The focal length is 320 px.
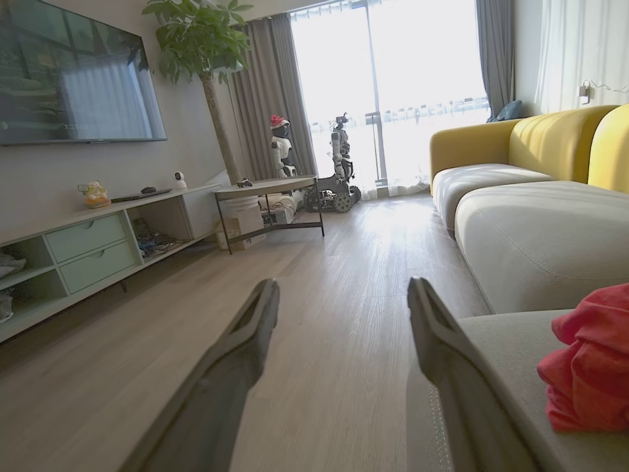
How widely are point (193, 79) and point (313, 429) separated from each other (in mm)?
3098

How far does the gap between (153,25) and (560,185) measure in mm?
3049

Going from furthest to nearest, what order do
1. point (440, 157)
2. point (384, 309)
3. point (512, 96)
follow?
point (512, 96)
point (440, 157)
point (384, 309)

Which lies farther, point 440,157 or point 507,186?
point 440,157

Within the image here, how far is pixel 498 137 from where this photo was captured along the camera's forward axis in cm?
239.6

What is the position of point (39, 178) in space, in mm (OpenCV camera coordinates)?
(-1397, -293, 1728)

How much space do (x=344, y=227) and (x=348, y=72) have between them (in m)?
1.97

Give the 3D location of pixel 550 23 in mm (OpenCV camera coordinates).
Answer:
(1749, -1587, 2222)

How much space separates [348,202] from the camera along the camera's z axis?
3.25 m

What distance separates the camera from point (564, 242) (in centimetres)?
69.4

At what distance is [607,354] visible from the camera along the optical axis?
221mm

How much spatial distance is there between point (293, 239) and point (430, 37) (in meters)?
2.62

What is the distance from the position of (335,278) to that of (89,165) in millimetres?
1600

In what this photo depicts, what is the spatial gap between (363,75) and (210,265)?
2.66 meters

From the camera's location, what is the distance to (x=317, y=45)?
11.657 feet

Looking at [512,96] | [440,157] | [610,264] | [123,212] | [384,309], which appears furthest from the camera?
[512,96]

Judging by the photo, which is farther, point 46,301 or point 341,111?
point 341,111

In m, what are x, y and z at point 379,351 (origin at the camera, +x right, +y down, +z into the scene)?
(0.202, 0.359, 1.002)

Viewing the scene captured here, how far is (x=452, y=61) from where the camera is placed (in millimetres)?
3262

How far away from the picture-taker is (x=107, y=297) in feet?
6.46

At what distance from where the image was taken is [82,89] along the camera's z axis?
194.3cm

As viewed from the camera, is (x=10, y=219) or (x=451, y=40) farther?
(x=451, y=40)

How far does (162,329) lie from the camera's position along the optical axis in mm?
1426
